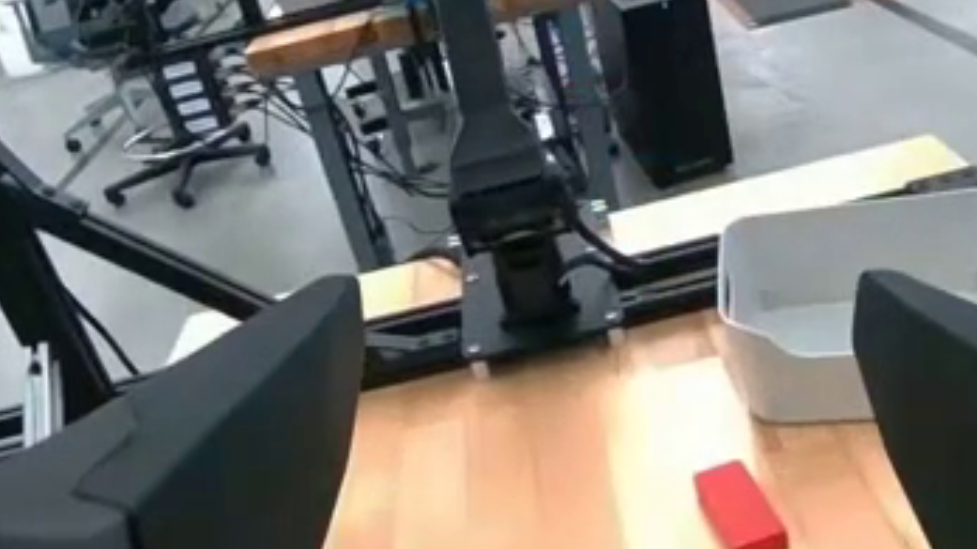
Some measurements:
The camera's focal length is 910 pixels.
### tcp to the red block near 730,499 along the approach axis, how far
roughly 12 inches

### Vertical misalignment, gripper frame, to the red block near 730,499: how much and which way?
12 inches down

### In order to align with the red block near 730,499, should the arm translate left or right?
right

